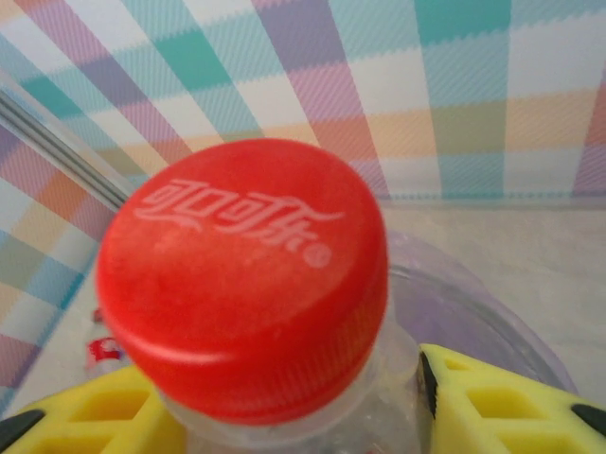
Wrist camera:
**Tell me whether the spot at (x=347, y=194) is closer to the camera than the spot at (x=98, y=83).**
yep

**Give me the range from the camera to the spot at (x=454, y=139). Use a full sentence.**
Looking through the camera, the spot at (x=454, y=139) is about 51.1cm away.

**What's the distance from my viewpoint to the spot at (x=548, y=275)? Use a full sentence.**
The z-distance from the camera to the spot at (x=548, y=275) is 46.9cm.

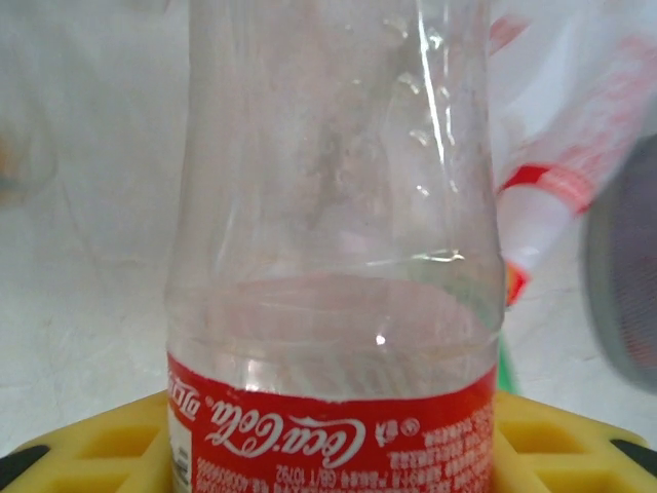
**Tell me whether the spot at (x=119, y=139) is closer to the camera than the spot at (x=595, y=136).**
yep

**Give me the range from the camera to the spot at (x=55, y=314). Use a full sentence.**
Looking through the camera, the spot at (x=55, y=314) is about 15.1cm away.

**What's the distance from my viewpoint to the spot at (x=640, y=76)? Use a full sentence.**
The z-distance from the camera to the spot at (x=640, y=76) is 22.8cm.

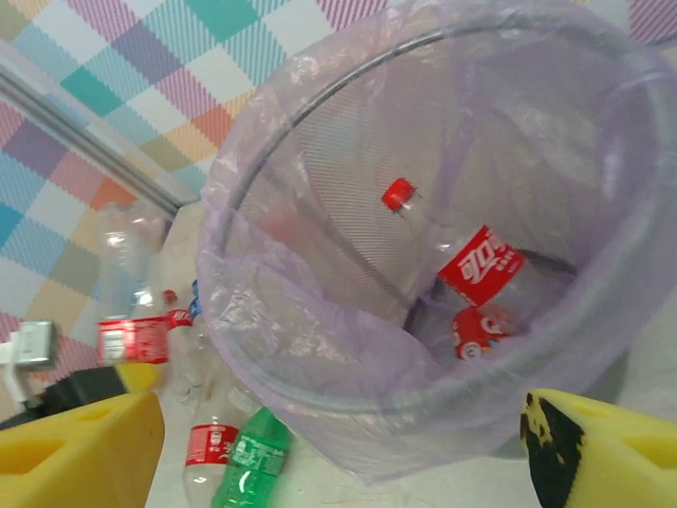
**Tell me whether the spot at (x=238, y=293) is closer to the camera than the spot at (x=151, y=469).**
nope

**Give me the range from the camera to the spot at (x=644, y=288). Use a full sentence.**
Looking through the camera, the spot at (x=644, y=288) is about 15.9cm away.

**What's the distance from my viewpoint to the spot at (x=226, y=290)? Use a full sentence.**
The z-distance from the camera to the spot at (x=226, y=290) is 24.2cm.

